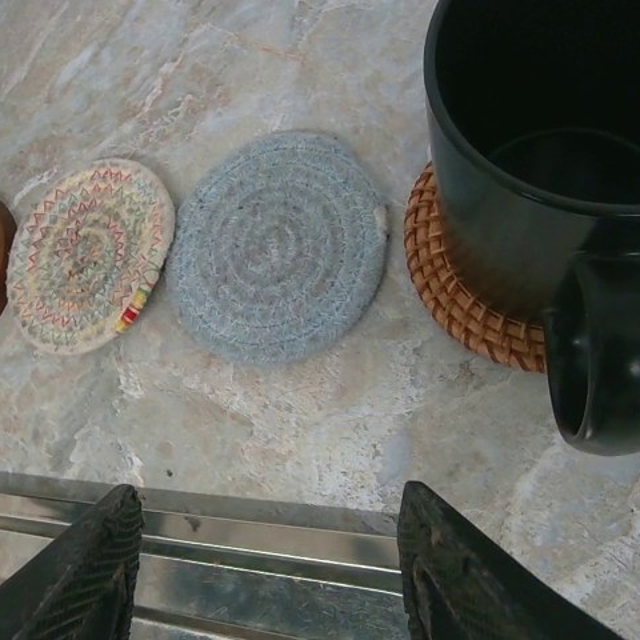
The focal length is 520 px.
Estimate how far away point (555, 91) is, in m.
0.170
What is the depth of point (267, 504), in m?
0.211
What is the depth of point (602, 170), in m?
0.183
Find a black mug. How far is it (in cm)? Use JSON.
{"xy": [554, 114], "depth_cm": 18.1}
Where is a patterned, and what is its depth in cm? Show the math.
Location: (88, 252)
Endpoints: (41, 347), (134, 162)
Span in the image = sqrt((134 - 41)**2 + (347 - 162)**2) = 207 px
True span ~ 10.5 cm
Depth = focal length * true span / span in the image = 520 * 10.5 / 207 = 26.4 cm
